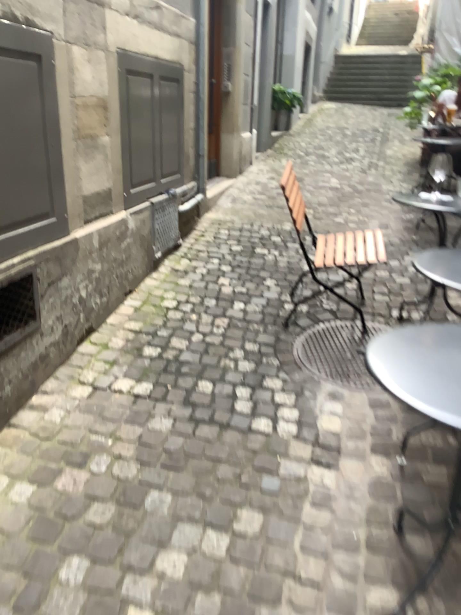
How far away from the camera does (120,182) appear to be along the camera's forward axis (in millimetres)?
2871

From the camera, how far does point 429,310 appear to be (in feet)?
10.7

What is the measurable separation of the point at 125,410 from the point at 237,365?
0.66 meters

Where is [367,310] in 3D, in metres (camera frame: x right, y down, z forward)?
(0.90, 0.06, 3.27)

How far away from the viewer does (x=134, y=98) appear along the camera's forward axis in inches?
115

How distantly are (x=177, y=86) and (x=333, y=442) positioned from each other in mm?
2742

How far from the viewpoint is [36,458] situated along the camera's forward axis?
192cm

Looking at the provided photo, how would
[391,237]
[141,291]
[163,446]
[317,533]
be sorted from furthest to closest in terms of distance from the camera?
[391,237], [141,291], [163,446], [317,533]

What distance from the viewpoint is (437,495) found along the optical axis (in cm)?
182

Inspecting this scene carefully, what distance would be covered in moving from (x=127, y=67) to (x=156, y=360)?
1.63m

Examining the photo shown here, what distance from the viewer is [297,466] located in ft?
6.45

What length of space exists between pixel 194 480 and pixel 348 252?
5.25ft

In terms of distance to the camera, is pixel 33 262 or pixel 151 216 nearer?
pixel 33 262

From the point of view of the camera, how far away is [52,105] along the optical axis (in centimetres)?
214

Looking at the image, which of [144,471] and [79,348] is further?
[79,348]

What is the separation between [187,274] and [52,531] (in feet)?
6.96

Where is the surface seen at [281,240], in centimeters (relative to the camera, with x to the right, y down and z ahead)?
(43, -51, 424)

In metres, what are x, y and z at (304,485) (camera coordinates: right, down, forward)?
(0.28, 0.69, 1.88)

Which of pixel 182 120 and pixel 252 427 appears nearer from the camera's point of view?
pixel 252 427

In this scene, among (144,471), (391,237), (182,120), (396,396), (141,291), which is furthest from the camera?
(391,237)

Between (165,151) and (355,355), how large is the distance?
6.32ft

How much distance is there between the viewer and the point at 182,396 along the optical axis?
234 cm

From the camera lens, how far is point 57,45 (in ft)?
6.93
